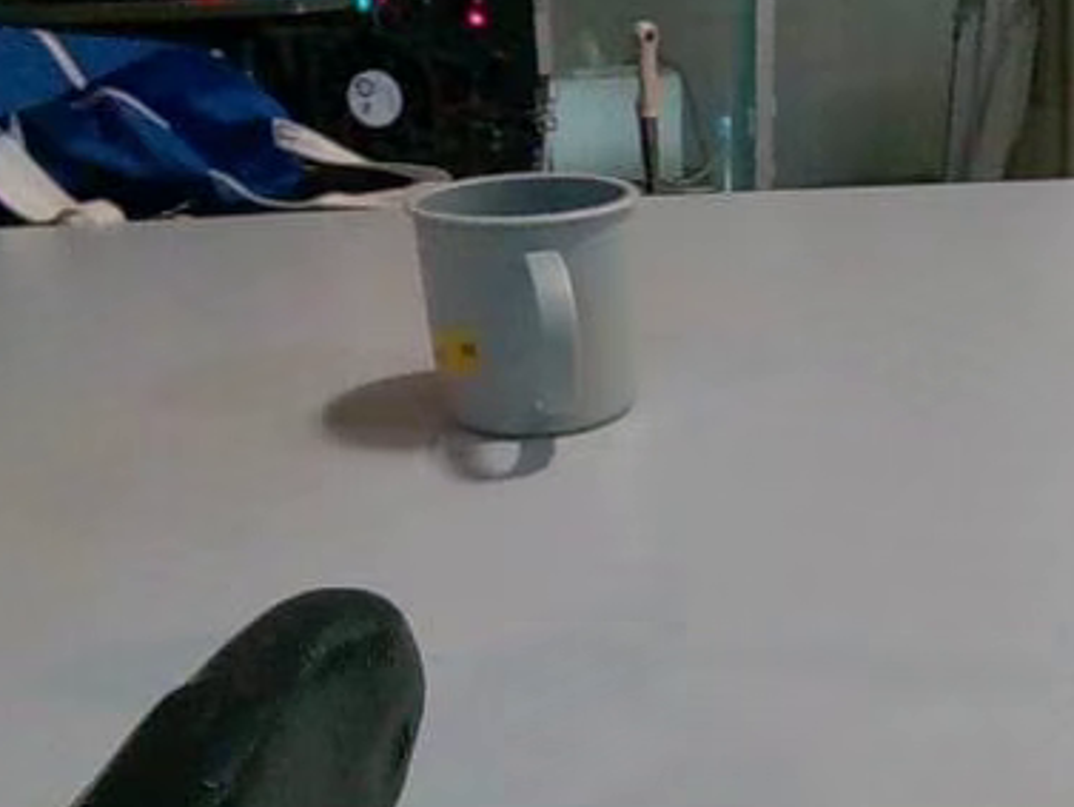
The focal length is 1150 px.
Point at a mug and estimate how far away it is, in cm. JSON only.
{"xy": [525, 278], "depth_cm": 37.9}
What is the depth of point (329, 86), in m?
1.035
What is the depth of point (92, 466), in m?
0.400
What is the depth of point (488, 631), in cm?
29.8
